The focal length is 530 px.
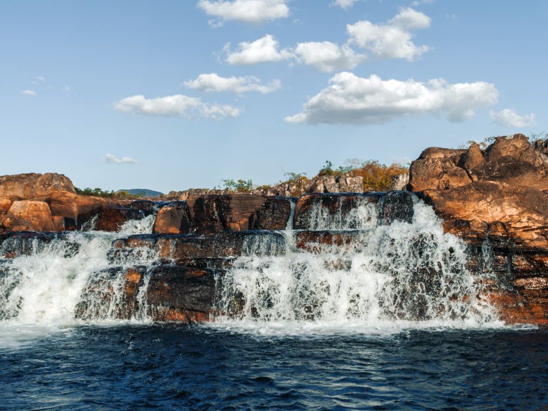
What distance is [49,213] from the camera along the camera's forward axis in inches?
824

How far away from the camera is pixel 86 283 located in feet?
43.6

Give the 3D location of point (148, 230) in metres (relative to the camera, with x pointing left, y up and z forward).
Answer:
(4.99, -1.00, 21.01)

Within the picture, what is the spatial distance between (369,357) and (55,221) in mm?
15794

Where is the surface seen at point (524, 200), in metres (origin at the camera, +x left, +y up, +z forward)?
(-6.86, 0.13, 14.43)

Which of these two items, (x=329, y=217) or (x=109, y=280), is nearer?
(x=109, y=280)

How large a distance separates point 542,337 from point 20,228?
17751 mm

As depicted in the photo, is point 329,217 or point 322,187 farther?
point 322,187

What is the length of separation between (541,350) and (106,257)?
11222mm

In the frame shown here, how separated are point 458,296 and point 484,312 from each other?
67 cm

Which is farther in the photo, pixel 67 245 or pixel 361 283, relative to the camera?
pixel 67 245

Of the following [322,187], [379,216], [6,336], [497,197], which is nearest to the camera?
[6,336]

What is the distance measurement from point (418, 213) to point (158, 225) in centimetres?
998

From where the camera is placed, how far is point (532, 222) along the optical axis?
14113mm

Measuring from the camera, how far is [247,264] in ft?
44.1

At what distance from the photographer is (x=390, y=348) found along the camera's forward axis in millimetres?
9976

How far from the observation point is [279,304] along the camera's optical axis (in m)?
12.7

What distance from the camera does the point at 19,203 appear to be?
20.4 metres

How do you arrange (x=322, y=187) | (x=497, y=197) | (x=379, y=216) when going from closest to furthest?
(x=497, y=197) < (x=379, y=216) < (x=322, y=187)

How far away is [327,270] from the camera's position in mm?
13256

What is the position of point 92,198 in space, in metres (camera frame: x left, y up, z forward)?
(7.64, 0.30, 22.35)

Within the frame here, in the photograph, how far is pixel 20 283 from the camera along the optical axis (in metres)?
13.5

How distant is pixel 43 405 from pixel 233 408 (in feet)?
8.63
